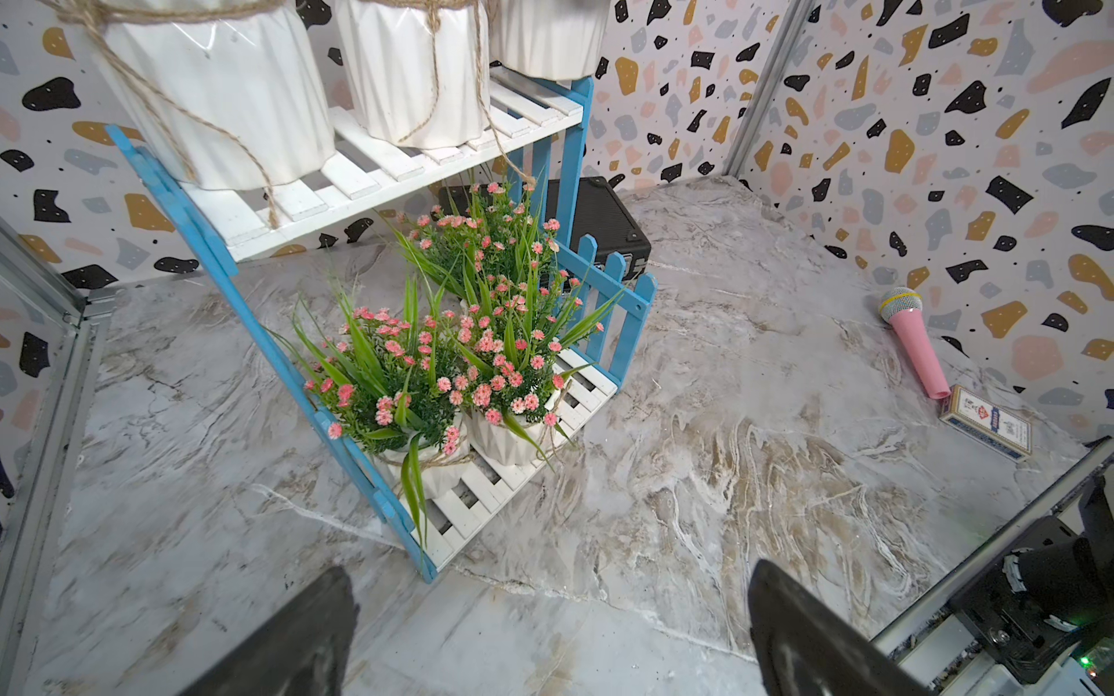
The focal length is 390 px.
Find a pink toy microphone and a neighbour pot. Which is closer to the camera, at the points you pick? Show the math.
Pink toy microphone: at (899, 308), depth ≈ 60.5 cm
Neighbour pot: at (547, 35), depth ≈ 26.0 cm
Comparison: 26.0 < 60.5
Closer to the camera: neighbour pot
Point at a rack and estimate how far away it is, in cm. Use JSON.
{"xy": [539, 109], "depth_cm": 31.1}
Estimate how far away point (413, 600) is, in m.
0.341
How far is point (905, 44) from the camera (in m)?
0.605
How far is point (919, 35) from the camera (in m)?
0.590
